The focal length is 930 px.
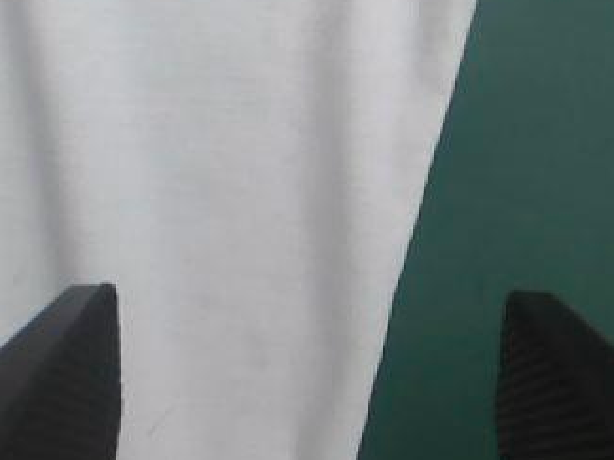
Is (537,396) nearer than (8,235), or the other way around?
(537,396)

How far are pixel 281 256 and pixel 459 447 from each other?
0.221 ft

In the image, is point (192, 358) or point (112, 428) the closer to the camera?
point (112, 428)

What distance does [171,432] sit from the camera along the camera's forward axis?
245mm

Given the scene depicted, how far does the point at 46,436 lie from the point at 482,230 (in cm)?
15.5

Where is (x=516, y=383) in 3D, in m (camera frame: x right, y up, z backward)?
(0.025, -0.018, -0.116)

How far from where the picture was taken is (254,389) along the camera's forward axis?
24.2cm

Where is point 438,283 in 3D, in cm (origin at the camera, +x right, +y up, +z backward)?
(3.3, -1.3, -23.6)

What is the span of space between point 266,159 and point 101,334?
0.390 feet

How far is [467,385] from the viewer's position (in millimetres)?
243

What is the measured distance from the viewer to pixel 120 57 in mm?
217

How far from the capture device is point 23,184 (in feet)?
0.743

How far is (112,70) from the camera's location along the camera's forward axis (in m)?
0.218

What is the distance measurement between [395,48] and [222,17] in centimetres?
4.2

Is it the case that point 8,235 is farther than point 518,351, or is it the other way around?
point 8,235

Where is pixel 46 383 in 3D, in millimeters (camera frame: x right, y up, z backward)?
(-25, -15, -95)

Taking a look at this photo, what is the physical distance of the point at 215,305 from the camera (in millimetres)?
236

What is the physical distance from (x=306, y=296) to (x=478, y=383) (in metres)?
0.049

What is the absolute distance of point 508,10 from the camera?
219 mm

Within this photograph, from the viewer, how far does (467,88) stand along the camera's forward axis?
0.733 feet
